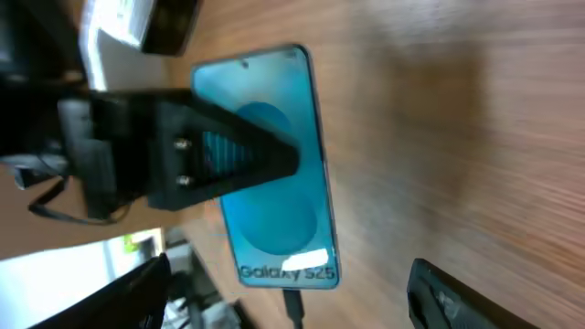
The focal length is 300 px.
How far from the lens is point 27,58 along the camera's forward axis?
6.50 inches

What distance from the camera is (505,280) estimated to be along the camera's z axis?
168 mm

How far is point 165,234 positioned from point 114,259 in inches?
15.26

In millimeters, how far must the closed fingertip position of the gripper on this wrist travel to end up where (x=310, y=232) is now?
77

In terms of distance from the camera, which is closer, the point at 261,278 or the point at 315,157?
the point at 315,157

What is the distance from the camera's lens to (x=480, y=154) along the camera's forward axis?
0.556ft

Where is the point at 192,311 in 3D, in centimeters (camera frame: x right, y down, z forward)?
(-73.4, 111.4, 222.4)

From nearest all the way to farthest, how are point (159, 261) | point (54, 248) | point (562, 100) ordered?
point (159, 261) < point (562, 100) < point (54, 248)

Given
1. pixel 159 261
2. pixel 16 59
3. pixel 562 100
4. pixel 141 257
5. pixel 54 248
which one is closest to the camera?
pixel 159 261

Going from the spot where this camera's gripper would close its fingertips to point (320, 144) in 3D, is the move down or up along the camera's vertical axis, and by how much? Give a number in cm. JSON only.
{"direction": "up", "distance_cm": 4.5}

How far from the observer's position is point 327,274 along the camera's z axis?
0.577ft

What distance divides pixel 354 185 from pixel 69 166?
204 millimetres

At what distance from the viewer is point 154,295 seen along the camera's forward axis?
0.276 feet

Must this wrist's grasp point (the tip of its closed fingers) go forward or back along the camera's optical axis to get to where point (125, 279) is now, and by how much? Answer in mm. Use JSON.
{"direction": "back", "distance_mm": 20}

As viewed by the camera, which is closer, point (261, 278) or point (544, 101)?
point (544, 101)

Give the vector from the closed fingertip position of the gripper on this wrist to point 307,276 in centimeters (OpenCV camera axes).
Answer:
(1.1, 3.4, 8.5)

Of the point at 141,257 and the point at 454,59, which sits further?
the point at 141,257

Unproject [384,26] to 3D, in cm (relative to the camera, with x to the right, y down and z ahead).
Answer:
(6.7, -9.7, 21.0)

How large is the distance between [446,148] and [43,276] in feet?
8.127

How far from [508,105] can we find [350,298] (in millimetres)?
213

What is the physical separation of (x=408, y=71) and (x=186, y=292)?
2434 millimetres

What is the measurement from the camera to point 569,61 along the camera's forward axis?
13.3cm

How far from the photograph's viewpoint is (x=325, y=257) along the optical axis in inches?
6.81

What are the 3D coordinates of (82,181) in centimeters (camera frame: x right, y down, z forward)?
(-10.1, 0.9, 14.4)

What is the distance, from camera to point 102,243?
81.16 inches

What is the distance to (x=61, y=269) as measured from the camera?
6.305 feet

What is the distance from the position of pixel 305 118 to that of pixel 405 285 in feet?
0.531
